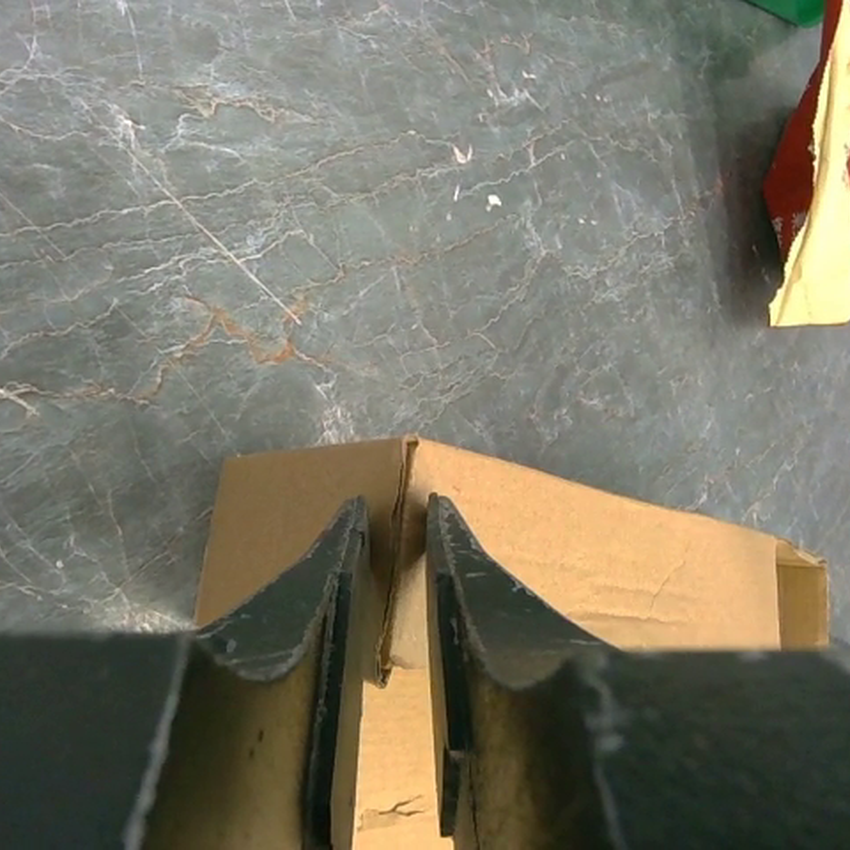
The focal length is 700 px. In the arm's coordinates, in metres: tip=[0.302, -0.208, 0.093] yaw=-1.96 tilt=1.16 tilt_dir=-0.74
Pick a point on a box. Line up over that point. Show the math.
Box: pixel (652, 576)
Going straight down, the gripper lands at: (394, 517)
Gap right in the image ≈ 0.093 m
Gap up in the image ≈ -0.015 m
Image right, in the arm's axes = (cos(yaw), sin(yaw)) = (cos(-1.96), sin(-1.96)) = (-0.379, -0.925)
Image up, in the arm's axes = (-sin(yaw), cos(yaw)) = (0.925, -0.379)
Move = gap right × image right + gap up × image up = 0.093 × (-0.379, -0.925) + (-0.015) × (0.925, -0.379) = (-0.049, -0.080) m
New position = tip + move = (0.302, -0.208) + (-0.049, -0.080) = (0.253, -0.288) m
Distance to move = √((-0.049)² + (-0.080)²) = 0.094 m
Lined up before the move (within 0.02 m)? 0.094 ≥ 0.02, so no
